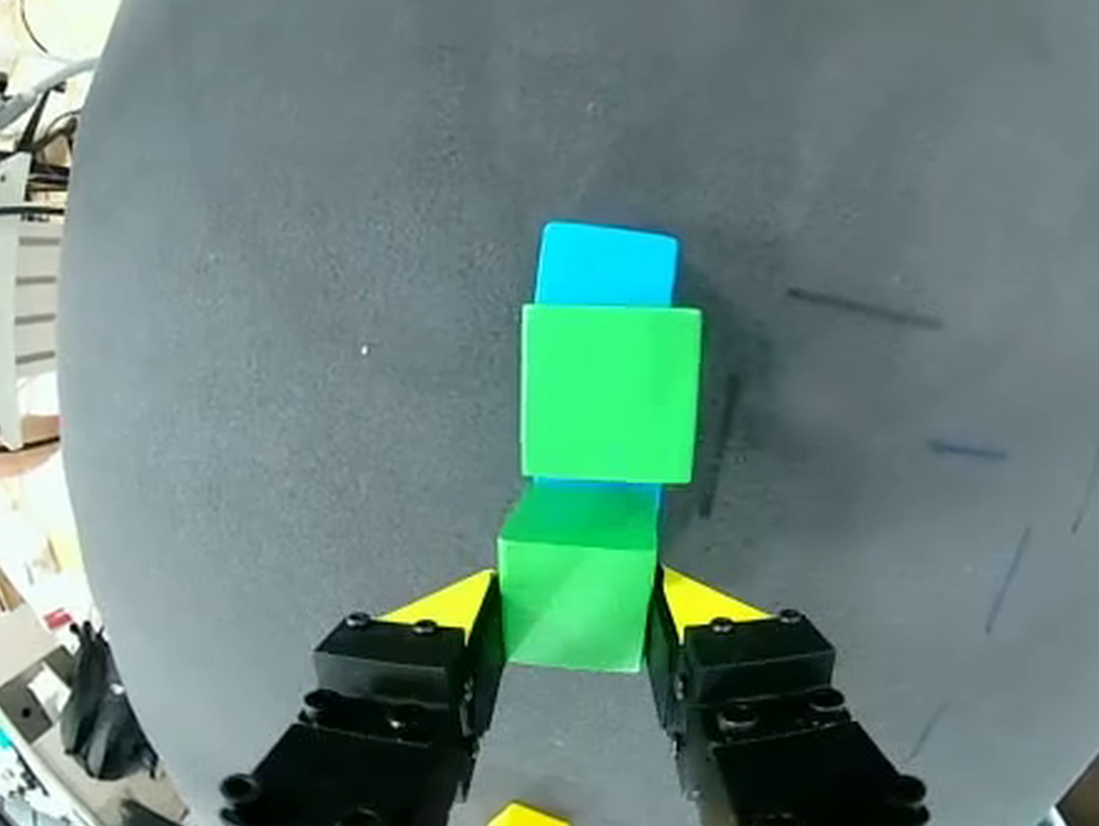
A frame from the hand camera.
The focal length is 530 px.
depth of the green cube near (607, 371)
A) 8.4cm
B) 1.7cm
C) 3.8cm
A)
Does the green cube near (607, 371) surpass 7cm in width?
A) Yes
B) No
B)
